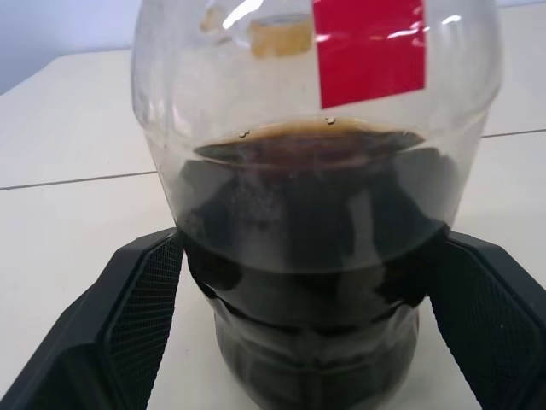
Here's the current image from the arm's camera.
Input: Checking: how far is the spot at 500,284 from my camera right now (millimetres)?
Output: 65 millimetres
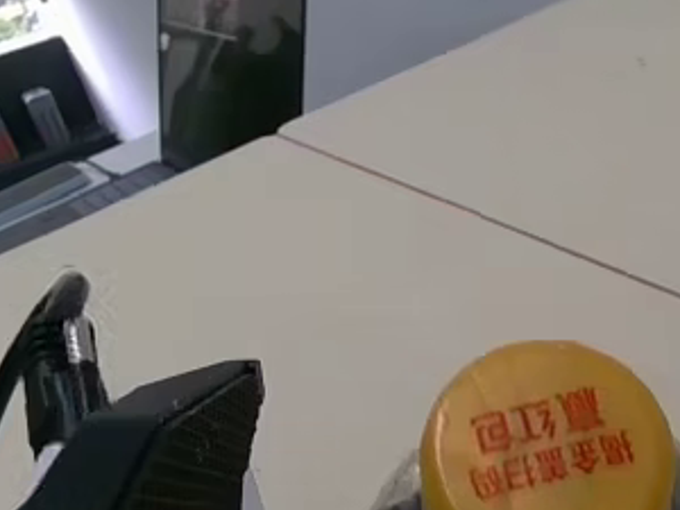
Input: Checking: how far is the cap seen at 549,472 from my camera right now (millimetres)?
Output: 117 millimetres
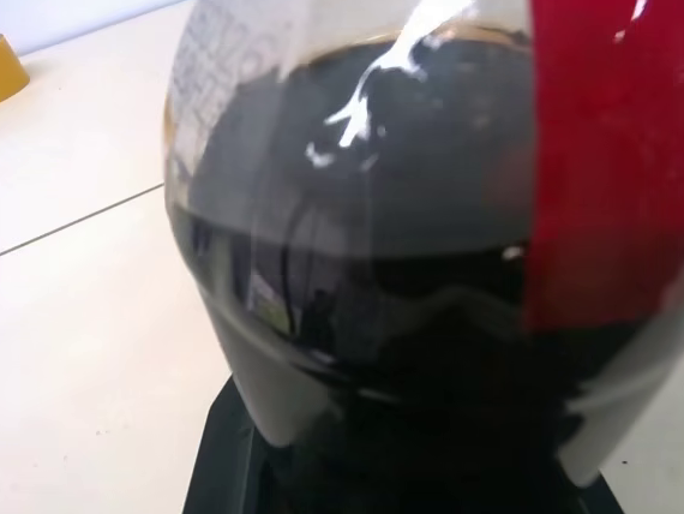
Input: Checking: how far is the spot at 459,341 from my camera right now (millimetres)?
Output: 102 millimetres
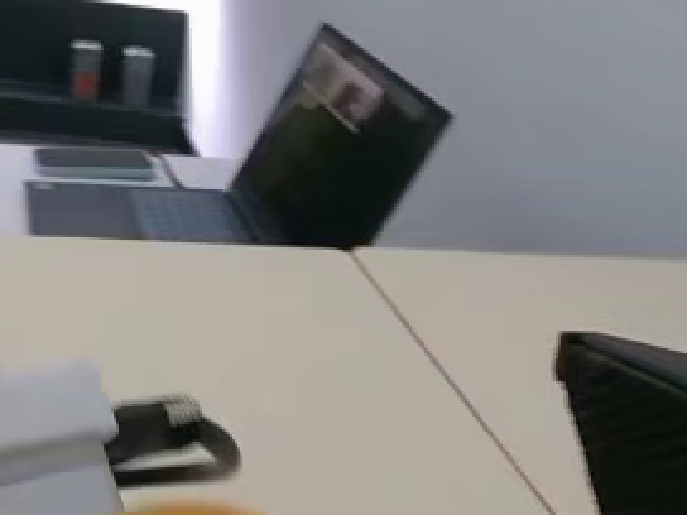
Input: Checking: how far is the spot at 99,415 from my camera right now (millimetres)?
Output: 212 millimetres
